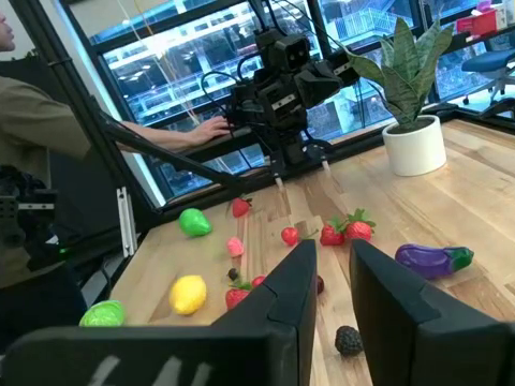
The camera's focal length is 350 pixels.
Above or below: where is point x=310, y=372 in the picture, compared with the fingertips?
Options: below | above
below
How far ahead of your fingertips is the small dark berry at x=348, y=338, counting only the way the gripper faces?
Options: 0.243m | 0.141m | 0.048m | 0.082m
0.141m
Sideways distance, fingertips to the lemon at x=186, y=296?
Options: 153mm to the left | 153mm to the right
153mm to the left
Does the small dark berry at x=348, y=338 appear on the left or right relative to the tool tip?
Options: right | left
right
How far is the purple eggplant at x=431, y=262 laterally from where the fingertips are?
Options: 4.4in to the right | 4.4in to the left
4.4in to the right
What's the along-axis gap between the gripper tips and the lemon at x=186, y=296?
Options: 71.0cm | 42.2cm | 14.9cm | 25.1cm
25.1cm
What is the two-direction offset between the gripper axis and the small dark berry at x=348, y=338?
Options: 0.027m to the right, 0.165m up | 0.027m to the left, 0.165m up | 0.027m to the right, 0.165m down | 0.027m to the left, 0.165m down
0.027m to the right, 0.165m down
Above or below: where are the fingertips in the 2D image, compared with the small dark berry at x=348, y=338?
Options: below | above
above
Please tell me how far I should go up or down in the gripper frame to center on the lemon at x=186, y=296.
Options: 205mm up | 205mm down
205mm down
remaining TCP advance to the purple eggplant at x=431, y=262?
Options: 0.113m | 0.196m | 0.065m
0.196m
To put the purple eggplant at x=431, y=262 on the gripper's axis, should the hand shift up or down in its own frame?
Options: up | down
down
